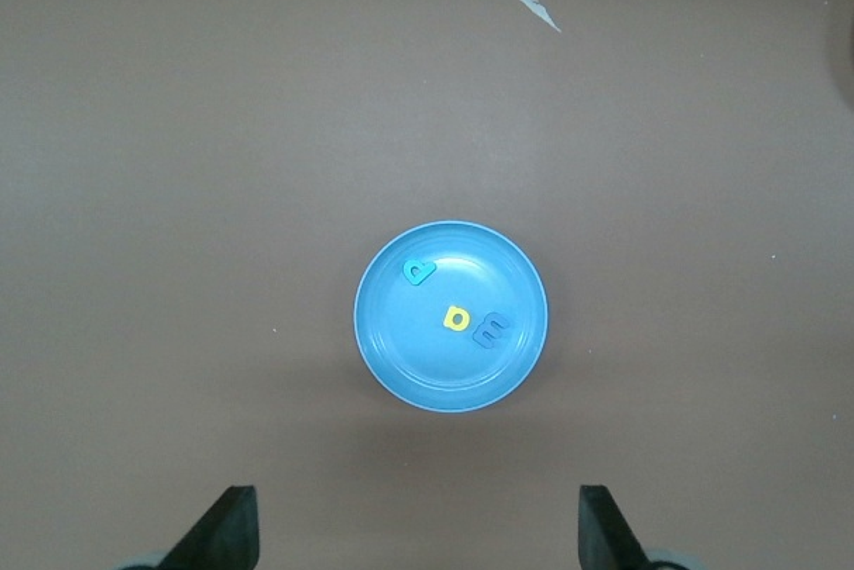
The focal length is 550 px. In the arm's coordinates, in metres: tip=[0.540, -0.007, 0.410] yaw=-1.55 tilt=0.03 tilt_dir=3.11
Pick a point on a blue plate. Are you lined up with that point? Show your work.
Blue plate: at (424, 372)
Spot straight below the gripper: (445, 303)
Gap right in the image ≈ -0.025 m
Gap up in the image ≈ -0.073 m
Image right, in the arm's axes = (cos(yaw), sin(yaw)) = (cos(-1.55), sin(-1.55)) = (0.021, -1.000)
Image up, in the arm's axes = (-sin(yaw), cos(yaw)) = (1.000, 0.021)
Move = gap right × image right + gap up × image up = -0.025 × (0.021, -1.000) + (-0.073) × (1.000, 0.021) = (-0.074, 0.023) m
Target = tip + move = (0.540, -0.007) + (-0.074, 0.023) = (0.466, 0.016) m
Distance to move = √((-0.074)² + 0.023²) = 0.077 m
Lined up (within 0.02 m)? 0.077 ≥ 0.02, so no
